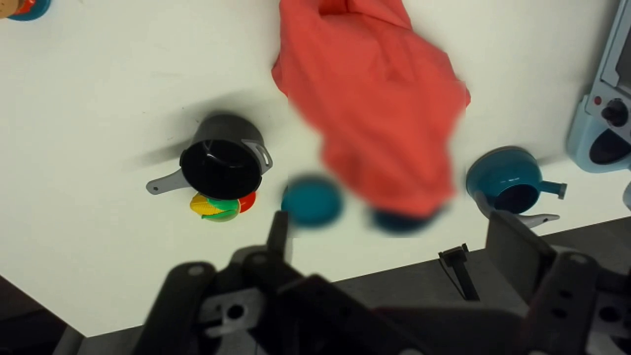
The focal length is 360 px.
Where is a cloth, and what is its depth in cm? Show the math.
Pixel: (371, 85)
Edges: (318, 130), (445, 52)
Size in pixels = √((445 - 318)² + (130 - 52)²) = 149 px
Physical size ≈ 20.3 cm
Depth = focal length · physical size / size in pixels = 360 · 20.3 / 149 = 49.0 cm
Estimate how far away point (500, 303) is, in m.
0.961
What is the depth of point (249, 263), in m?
0.113
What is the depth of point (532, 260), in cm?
12.7
